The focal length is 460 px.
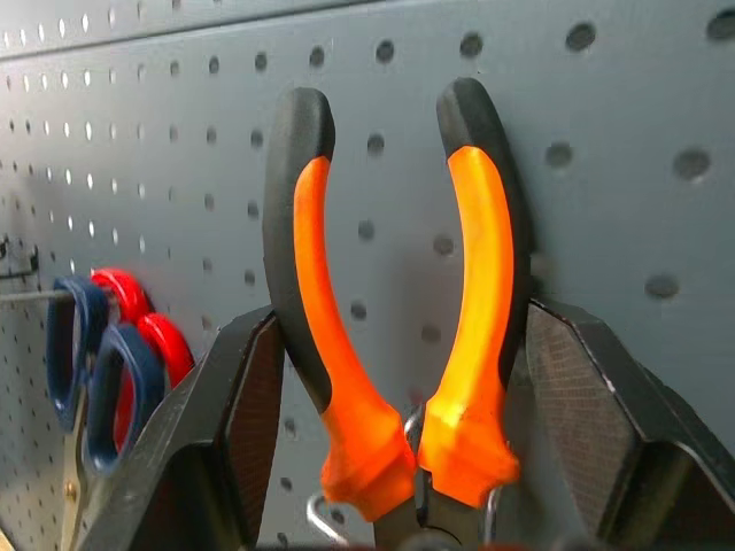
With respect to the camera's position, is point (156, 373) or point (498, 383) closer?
point (498, 383)

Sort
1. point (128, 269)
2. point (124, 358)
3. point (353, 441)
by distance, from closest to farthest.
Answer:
point (353, 441) < point (124, 358) < point (128, 269)

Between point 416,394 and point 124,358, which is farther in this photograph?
point 124,358

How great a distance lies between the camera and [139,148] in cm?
18.9

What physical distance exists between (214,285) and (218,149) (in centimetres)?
5.0

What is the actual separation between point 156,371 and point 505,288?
0.486 feet

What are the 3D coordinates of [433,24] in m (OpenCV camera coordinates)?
(0.017, -0.063, 0.112)

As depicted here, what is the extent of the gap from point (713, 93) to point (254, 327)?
0.097m

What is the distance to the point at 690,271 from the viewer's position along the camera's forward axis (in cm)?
9.1

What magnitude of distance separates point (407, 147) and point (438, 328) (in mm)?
49

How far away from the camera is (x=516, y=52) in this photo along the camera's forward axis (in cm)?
10.2

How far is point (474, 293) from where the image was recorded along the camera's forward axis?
0.091m

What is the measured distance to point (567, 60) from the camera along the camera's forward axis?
9.7 cm

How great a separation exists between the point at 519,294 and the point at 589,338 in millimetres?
18

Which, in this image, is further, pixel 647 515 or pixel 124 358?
pixel 124 358

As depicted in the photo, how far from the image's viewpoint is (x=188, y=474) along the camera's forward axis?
6.1 cm

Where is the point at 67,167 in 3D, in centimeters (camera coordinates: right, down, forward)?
(-15.4, -5.7, 23.2)

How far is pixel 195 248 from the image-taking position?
0.576ft

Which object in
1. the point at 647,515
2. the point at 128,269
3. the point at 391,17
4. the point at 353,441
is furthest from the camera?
the point at 128,269

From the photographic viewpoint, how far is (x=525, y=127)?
103 mm

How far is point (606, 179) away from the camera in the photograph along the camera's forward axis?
96 millimetres

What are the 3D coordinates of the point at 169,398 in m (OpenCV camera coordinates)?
(-0.030, 0.019, 0.068)

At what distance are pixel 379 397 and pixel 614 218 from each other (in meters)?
0.063
